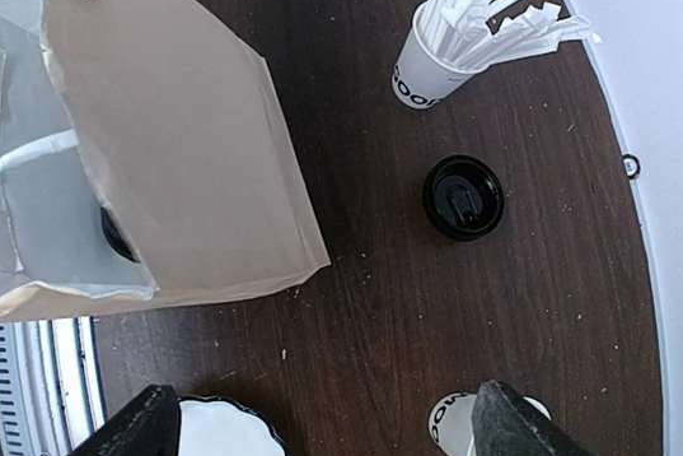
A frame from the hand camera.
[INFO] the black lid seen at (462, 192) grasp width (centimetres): 8.8
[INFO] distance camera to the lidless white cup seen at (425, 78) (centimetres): 41.2
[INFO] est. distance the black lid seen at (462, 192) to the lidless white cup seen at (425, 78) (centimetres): 12.8
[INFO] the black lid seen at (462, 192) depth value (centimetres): 44.5
